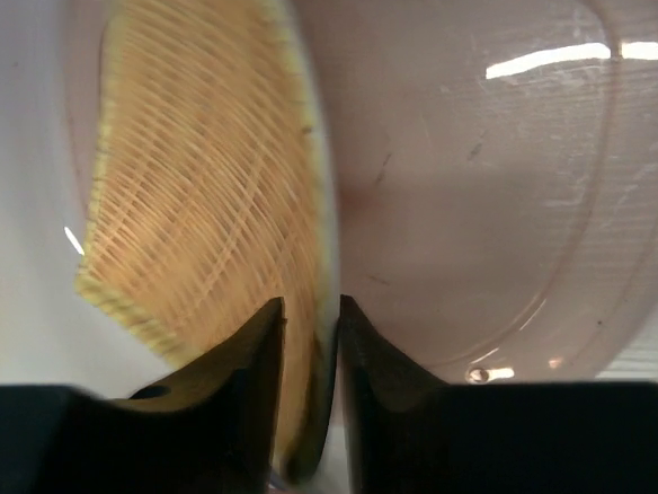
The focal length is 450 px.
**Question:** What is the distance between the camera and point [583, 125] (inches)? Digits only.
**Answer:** 7.0

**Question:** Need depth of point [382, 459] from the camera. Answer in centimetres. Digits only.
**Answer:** 5.2

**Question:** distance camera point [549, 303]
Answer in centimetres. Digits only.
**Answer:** 19.5

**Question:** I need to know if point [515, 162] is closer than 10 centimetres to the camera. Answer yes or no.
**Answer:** no

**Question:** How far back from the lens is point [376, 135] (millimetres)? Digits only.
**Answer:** 209

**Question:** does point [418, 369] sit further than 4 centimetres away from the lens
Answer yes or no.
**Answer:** yes

